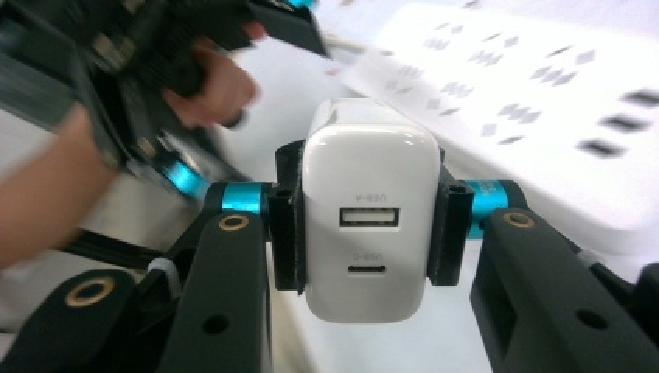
Who's closer to the camera, the spot at pixel x=308, y=216 or the spot at pixel x=600, y=170?
Answer: The spot at pixel x=308, y=216.
depth of the spot at pixel x=446, y=282
Use cm. Roughly is fine.
Answer: 9 centimeters.
The spot at pixel x=490, y=320 — depth, in cm? Roughly is fine.
Answer: 7 centimeters.
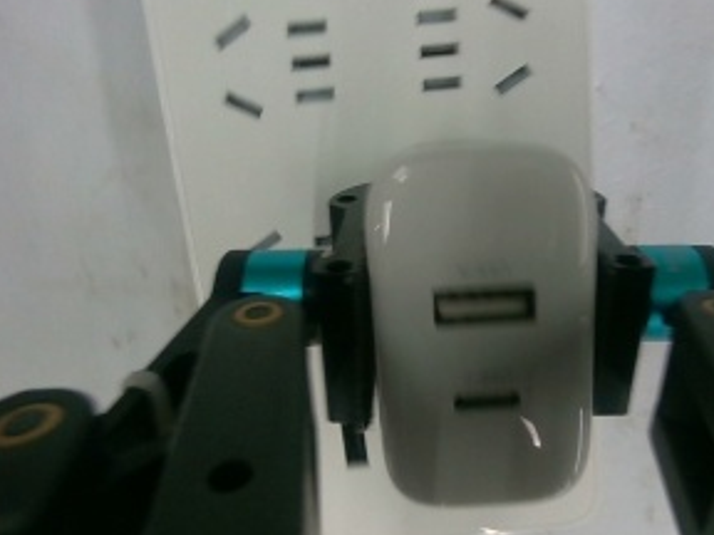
Who's closer to the camera, the spot at pixel x=440, y=330 or the spot at pixel x=43, y=303?
Answer: The spot at pixel x=440, y=330.
depth of the spot at pixel x=224, y=370
Use cm. Roughly is fine.
Answer: 6 centimeters.
The spot at pixel x=254, y=23 — depth, in cm? Roughly is fine.
Answer: 11 centimeters.
